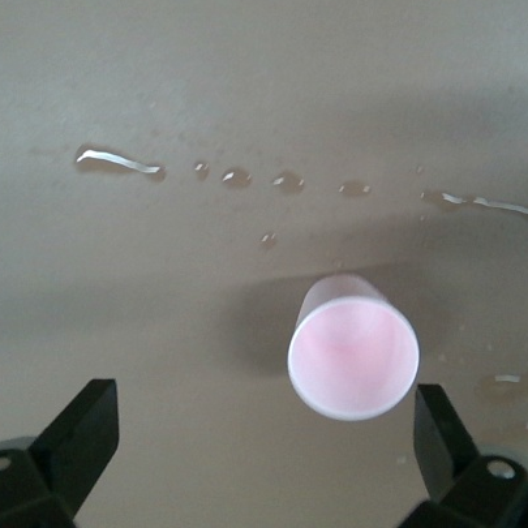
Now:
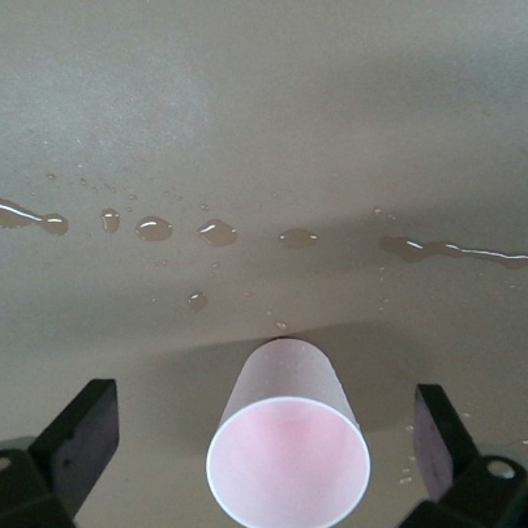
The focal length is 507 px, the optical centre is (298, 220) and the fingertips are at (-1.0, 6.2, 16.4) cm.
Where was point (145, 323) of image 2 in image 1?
[223, 260]
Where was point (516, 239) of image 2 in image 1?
out of view
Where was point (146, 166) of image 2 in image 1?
[233, 126]
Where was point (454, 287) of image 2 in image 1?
[481, 235]
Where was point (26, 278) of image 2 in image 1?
[128, 218]
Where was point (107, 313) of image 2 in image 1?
[192, 250]
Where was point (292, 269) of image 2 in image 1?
[349, 215]
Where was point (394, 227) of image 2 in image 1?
[433, 183]
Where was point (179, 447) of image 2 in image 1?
[248, 369]
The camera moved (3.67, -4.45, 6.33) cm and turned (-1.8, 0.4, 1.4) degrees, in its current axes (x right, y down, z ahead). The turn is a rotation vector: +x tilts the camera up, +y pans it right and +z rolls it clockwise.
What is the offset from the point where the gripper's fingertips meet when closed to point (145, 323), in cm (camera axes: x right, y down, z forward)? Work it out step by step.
Match in image 1: (223, 260)
Lens distortion: small
Without the rotation = (223, 260) rotated by (1.8, -0.4, -1.4) degrees = (220, 246)
Disparity in y = 246 − 323 = -77 px
Pixels from centre = 246 − 220 = 26 px
Depth = (focal length × move down − pixels from centre × move ahead) ÷ disparity = (507 × (-4.45) − 26 × 6.33) ÷ (-77) = (-2256.15 − 164.58) ÷ (-77) = -2420.73 ÷ (-77) = 31.4 cm
Right of the camera = (x − centre x) × depth ÷ focal length = (145 − 298) × 31.4 ÷ 507 = -9.5 cm
Down from the camera = (y − centre y) × depth ÷ focal length = (323 − 220) × 31.4 ÷ 507 = 6.4 cm
From the fingertips = (right, down, depth) − fingertips = (-9.5, 6.4, 31.4) − (-1.0, 6.2, 16.4) = (-8.5, 0.2, 15.0) cm
Between the fingers? no
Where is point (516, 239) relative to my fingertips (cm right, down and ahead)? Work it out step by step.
Match in image 1: out of view, so can't triangulate
Depth by eye ≈ 30.0 cm
Right of the camera = (x − centre x) × depth ÷ focal length = (516 − 298) × 30.0 ÷ 507 = 12.9 cm
Down from the camera = (y − centre y) × depth ÷ focal length = (239 − 220) × 30.0 ÷ 507 = 1.1 cm
From the fingertips = (right, down, depth) − fingertips = (12.9, 1.1, 30.0) − (-1.0, 6.2, 16.4) = (13.9, -5.1, 13.6) cm
Between the fingers? no
